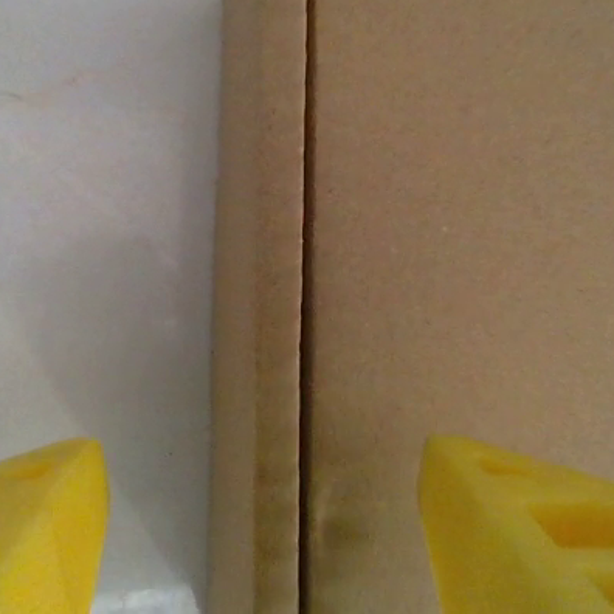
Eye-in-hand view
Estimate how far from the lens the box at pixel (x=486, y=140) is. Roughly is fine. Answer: 121 millimeters
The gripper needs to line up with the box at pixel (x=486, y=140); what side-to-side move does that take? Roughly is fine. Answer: 44 millimeters to the right
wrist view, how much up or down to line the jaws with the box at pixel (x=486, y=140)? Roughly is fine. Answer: 38 millimeters up
